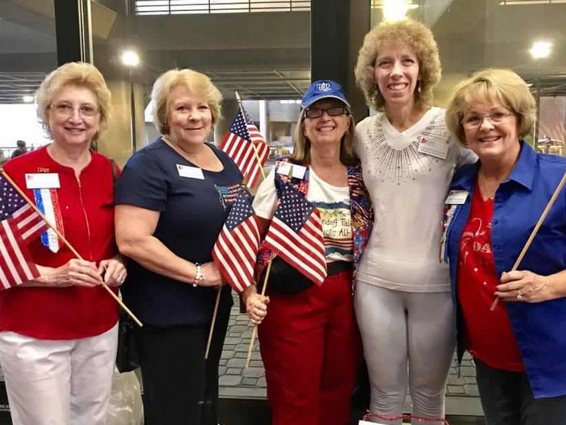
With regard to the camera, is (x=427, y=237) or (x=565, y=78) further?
(x=565, y=78)

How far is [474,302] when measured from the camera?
1.57 metres

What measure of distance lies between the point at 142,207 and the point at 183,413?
29.5 inches

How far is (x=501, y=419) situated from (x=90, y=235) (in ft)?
4.81

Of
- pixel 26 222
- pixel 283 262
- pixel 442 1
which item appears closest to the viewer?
pixel 26 222

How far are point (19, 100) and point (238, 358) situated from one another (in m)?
1.98

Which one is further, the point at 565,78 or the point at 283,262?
the point at 565,78

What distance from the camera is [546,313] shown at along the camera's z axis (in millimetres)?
1453

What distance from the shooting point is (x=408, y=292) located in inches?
70.7

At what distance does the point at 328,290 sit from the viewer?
188 centimetres

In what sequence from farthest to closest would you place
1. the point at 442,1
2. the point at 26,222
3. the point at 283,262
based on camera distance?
the point at 442,1, the point at 283,262, the point at 26,222

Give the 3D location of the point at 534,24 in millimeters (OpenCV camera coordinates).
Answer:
(1442, -1077, 2846)

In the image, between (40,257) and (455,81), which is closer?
(40,257)

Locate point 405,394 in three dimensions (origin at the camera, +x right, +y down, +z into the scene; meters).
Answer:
(0.48, 0.71, 1.98)

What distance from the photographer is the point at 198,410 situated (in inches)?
72.5

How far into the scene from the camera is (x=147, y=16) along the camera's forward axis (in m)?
2.61

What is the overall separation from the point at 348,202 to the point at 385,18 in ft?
3.56

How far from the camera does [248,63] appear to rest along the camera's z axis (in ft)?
8.77

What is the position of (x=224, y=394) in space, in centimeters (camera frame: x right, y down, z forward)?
(-33, 102, 288)

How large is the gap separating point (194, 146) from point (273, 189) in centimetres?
34

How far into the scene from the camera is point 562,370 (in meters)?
1.45

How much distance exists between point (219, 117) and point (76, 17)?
3.34 feet

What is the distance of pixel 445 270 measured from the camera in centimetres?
177
